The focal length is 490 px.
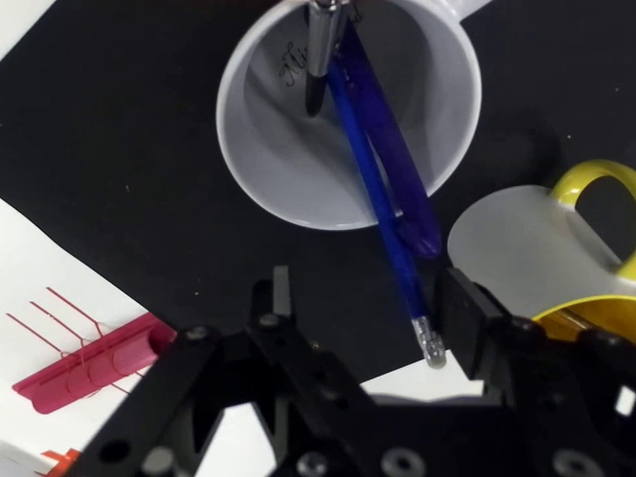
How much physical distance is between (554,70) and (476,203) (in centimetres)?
8.2

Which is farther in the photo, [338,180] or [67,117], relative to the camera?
[67,117]

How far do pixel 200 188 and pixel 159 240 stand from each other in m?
0.054

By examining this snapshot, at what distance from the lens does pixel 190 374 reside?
0.102 metres

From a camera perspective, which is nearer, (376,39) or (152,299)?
(376,39)

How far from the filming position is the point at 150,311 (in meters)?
0.367

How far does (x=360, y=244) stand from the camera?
0.330m

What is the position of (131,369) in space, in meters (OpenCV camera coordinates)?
(-0.149, 0.105, 0.378)

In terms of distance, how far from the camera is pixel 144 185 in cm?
29.3

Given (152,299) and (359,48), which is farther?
(152,299)

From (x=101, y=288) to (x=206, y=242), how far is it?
0.319ft

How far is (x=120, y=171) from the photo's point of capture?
0.286m

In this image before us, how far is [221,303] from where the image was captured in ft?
1.195

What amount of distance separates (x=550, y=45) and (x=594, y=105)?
0.151 ft

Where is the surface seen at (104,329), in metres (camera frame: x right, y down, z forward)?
(-0.175, 0.075, 0.385)

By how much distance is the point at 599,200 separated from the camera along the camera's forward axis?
317 mm

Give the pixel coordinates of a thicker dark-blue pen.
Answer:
[397, 158]

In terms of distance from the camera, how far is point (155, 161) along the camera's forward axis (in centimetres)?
28.3
